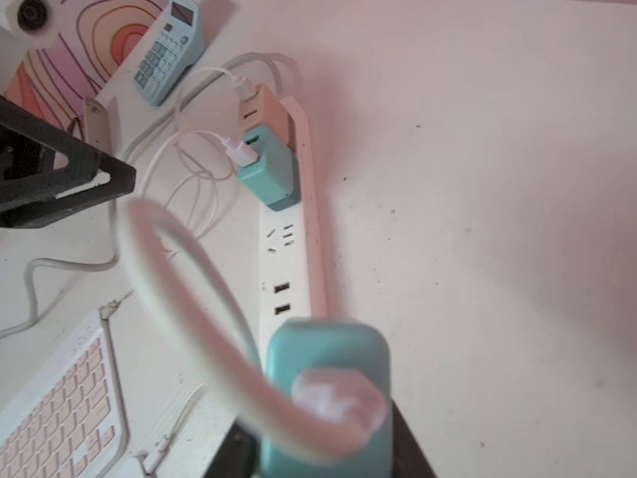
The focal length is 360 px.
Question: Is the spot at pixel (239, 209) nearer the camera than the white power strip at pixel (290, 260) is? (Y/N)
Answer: N

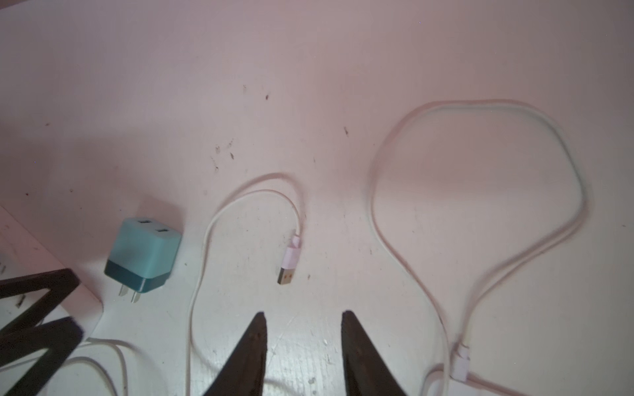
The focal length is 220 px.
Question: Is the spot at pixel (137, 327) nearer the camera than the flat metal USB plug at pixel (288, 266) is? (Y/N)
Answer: N

